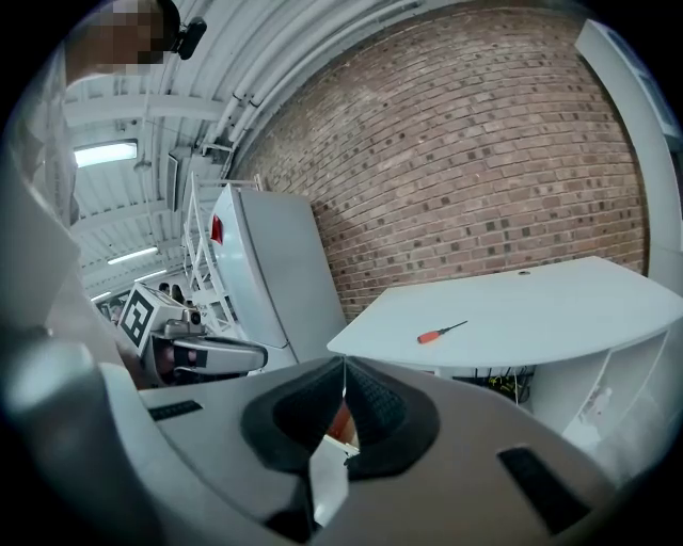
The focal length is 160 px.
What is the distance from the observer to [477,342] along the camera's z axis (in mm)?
313

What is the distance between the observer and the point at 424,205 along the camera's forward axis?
29.42 inches

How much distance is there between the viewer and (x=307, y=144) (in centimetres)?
101.1

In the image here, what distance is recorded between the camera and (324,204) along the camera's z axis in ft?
3.555

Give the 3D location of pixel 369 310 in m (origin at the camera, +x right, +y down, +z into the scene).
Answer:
(0.124, 0.154, 0.742)

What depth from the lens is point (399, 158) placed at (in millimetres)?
735

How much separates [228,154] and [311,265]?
6.273 ft

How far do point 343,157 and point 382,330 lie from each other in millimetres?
1039

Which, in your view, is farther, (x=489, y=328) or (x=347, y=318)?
(x=347, y=318)

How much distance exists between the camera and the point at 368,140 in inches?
30.87

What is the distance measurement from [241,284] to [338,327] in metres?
0.692

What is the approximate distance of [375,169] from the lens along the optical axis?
0.825 metres

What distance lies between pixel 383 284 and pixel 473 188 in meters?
0.728

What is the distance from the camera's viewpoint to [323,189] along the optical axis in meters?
1.051

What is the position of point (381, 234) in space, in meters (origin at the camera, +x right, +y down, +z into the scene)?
(0.227, -0.261, 0.925)

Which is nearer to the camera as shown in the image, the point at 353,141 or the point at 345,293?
the point at 353,141

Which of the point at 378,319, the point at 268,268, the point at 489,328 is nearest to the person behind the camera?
the point at 489,328

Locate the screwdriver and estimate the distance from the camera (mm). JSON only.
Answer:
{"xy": [441, 333], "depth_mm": 395}
